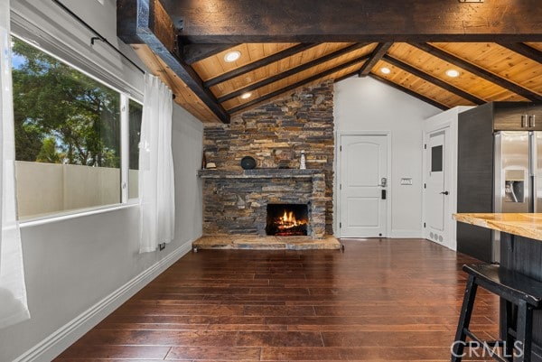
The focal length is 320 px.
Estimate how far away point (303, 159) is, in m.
5.605
